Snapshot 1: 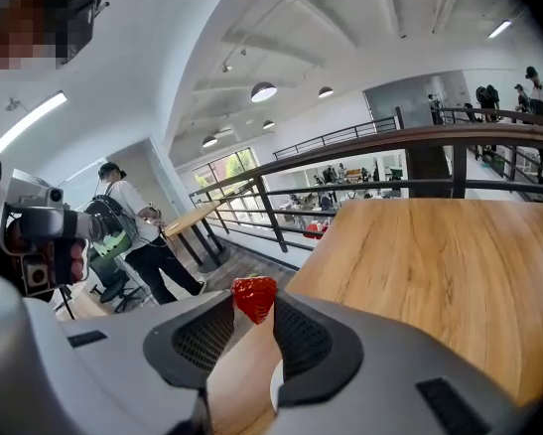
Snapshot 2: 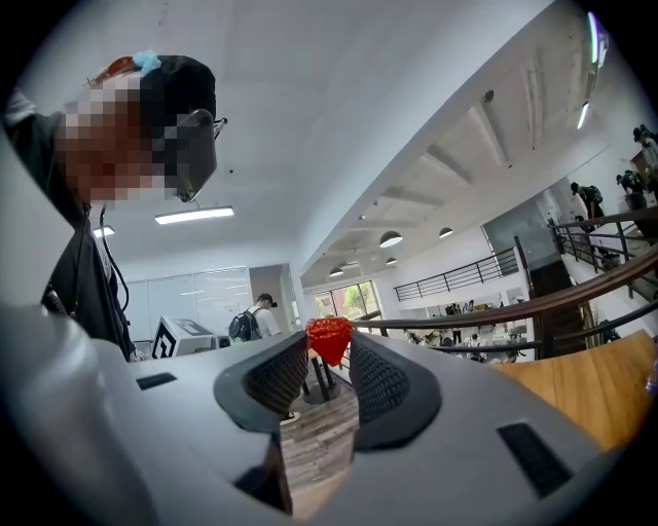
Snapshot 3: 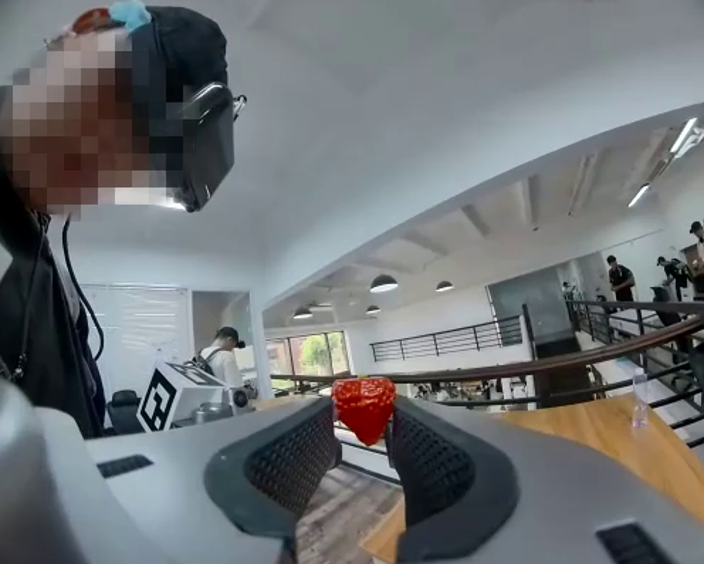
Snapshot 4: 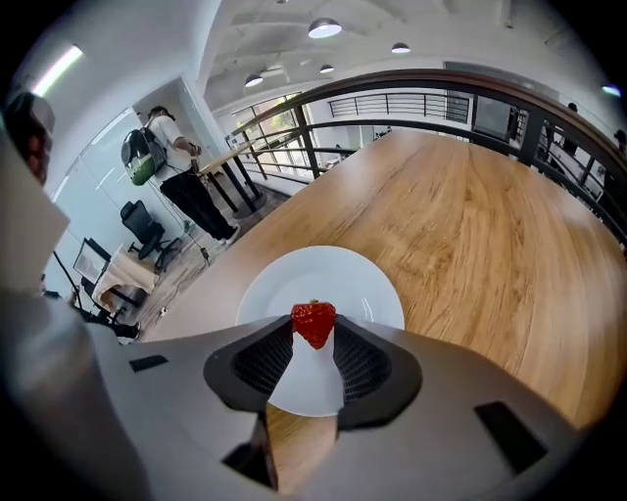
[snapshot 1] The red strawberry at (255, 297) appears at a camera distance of 0.1m.
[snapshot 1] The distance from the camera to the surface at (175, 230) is 1.3m.
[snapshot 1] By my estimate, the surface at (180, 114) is 1.5m from the camera.
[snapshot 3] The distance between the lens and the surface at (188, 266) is 2.4m.
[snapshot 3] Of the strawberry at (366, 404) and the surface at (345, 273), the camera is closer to the strawberry at (366, 404).
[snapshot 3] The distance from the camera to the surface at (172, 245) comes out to 2.3m.
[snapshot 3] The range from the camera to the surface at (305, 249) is 2.3m.
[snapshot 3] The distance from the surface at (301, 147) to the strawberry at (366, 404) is 2.7m.
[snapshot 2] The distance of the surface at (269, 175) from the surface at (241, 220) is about 1.1m.
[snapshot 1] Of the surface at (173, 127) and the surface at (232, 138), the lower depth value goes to the surface at (173, 127).
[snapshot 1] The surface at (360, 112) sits 4.0m from the camera.
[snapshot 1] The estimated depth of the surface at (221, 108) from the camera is 3.9m.
